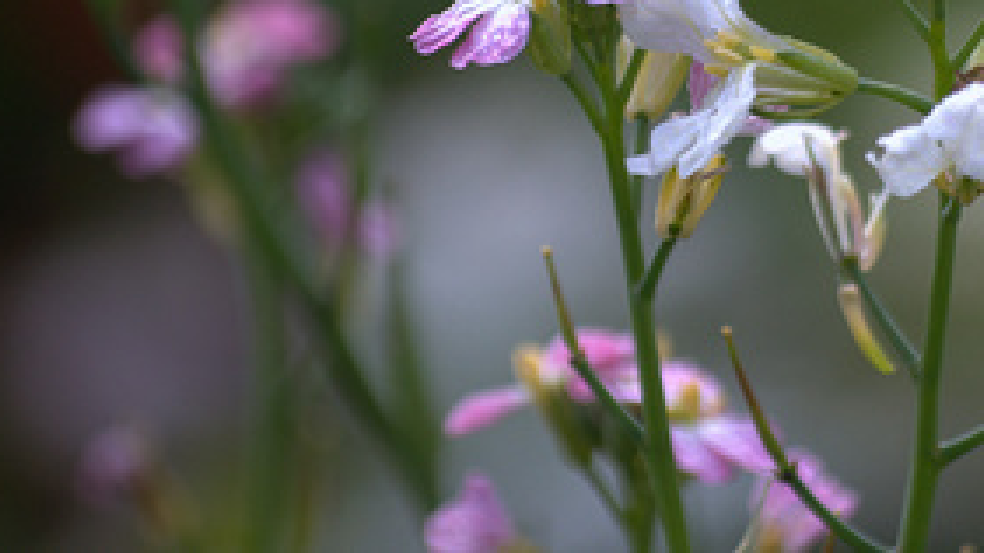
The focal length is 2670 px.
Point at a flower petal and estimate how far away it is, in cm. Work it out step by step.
Position in the image: (702, 131)
Endpoints: (632, 173), (754, 85)
Size in pixels = sqrt((754 - 632)^2 + (173 - 85)^2) = 150 px
Physical size ≈ 1.2 cm
Depth = focal length * physical size / size in pixels = 2670 * 1.2 / 150 = 21.4 cm
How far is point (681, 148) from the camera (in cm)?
20.8
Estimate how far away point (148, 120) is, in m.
0.333
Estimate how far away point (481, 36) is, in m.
0.213
